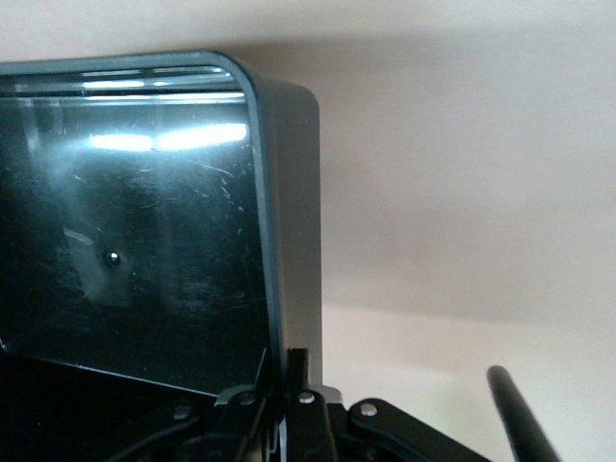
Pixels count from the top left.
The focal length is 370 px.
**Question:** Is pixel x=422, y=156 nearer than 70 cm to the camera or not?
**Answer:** yes

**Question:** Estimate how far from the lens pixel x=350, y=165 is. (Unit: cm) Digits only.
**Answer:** 32.4

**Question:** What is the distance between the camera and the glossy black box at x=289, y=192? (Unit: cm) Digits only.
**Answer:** 13.5

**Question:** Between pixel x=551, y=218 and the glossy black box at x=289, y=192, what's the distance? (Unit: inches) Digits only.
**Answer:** 10.7

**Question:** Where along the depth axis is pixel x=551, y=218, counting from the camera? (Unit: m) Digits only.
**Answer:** 0.309

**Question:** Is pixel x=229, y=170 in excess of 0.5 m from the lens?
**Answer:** no

